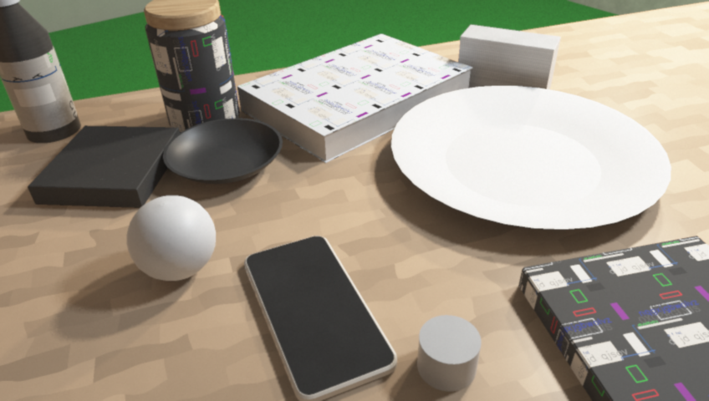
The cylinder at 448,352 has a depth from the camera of 35 cm.
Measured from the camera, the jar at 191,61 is 58 cm away.
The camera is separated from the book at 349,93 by 64 cm.
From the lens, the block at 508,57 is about 67 cm away.
